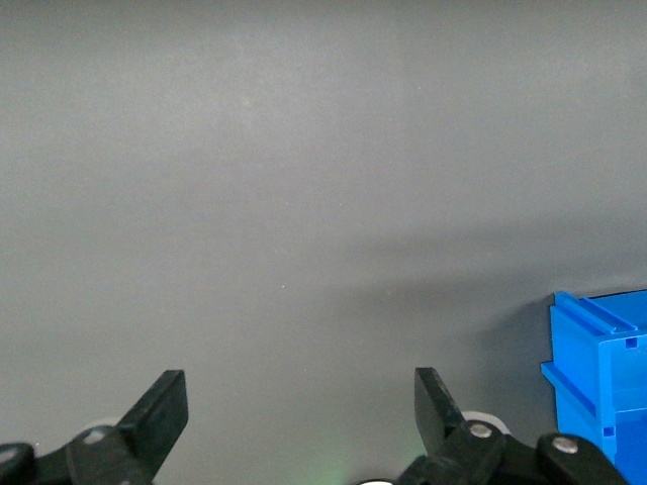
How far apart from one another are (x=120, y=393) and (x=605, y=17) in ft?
2.918

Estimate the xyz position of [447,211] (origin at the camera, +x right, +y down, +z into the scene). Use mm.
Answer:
(173, -50, 560)

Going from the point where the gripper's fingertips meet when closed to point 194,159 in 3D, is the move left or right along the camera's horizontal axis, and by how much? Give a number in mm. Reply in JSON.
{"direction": "left", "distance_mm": 176}

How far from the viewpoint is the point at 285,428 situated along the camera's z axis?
0.650 m

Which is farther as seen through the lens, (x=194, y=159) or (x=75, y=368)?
(x=75, y=368)

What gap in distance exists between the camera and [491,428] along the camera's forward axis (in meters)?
0.104

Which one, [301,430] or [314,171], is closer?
[314,171]

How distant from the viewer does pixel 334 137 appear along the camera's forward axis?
0.540m

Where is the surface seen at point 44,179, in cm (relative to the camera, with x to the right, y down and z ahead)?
(-40.9, -9.8, 56.4)

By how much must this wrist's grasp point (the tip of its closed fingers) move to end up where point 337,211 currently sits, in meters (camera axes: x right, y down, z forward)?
(0.025, -0.113, 0.400)

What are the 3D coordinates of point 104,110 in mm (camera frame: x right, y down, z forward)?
(-308, -189, 539)

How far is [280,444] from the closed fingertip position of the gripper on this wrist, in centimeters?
56.6

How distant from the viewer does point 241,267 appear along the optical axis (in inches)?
23.13

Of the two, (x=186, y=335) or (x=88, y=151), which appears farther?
(x=186, y=335)

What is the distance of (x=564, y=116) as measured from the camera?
1.725 feet

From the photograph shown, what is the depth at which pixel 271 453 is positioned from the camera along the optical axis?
0.661 m

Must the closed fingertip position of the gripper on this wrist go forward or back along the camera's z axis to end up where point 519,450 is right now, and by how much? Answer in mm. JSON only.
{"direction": "back", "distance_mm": 61}

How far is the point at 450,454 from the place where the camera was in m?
0.095

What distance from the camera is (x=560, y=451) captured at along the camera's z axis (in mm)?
94

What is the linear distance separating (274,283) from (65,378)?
1.281ft

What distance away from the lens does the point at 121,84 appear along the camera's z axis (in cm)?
53.1

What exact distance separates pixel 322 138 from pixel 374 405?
426mm

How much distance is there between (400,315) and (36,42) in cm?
63.3

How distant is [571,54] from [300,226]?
42.7 centimetres

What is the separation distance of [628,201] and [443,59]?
1.086 ft
